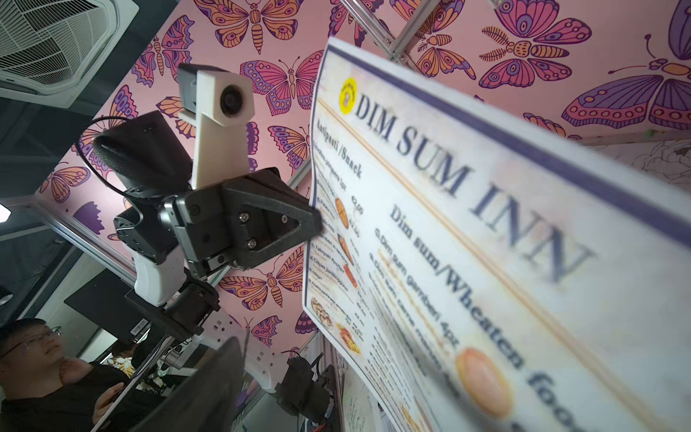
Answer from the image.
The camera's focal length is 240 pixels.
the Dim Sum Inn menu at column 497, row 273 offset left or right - 33mm to the right.
